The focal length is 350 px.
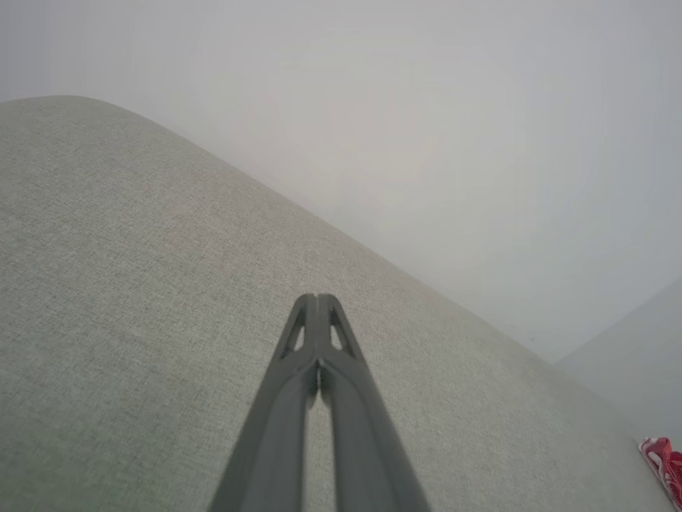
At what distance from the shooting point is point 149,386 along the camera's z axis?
17.9 cm

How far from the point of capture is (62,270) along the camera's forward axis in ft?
0.65

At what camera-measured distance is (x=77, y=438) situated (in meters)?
0.15

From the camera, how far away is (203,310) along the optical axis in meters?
0.23

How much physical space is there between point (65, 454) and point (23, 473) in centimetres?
1.6

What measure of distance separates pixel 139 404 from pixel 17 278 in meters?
0.10

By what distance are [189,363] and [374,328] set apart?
151mm

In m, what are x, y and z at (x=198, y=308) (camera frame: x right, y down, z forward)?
(-0.094, 0.035, 0.226)

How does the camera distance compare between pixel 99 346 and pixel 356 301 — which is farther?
pixel 356 301

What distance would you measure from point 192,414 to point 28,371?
0.08 m

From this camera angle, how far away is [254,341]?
0.751 ft

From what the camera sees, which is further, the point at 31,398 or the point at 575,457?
the point at 575,457

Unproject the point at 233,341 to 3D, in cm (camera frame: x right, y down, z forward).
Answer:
(-6.9, 5.5, 22.1)

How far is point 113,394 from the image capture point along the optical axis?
0.553ft

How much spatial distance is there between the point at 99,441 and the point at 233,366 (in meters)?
0.07

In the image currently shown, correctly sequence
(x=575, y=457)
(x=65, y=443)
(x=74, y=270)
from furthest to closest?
(x=575, y=457)
(x=74, y=270)
(x=65, y=443)

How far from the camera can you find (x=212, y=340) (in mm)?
215

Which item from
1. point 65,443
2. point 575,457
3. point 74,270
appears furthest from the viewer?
point 575,457

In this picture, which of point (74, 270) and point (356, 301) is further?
point (356, 301)

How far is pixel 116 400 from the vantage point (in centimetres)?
16.8

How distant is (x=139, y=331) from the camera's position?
0.20 metres

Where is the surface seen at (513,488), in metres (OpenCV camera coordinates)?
(0.122, 0.164, 0.251)
